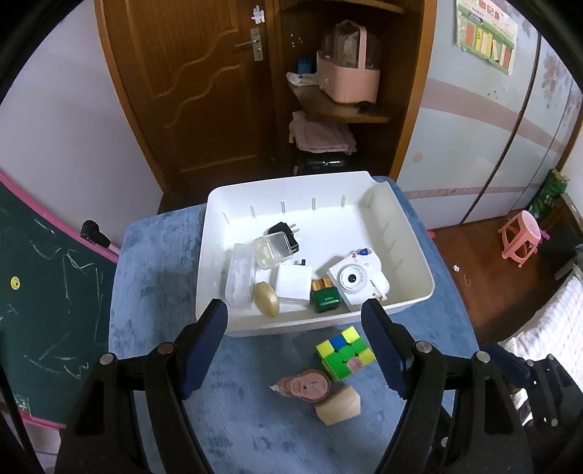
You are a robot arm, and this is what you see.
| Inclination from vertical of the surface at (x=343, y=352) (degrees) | 88° |
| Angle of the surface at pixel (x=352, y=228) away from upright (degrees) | 90° |
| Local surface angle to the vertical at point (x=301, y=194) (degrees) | 2° |
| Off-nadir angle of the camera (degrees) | 35° |
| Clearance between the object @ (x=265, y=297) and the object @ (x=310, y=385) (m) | 0.09 m |
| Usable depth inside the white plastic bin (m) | 0.08 m |
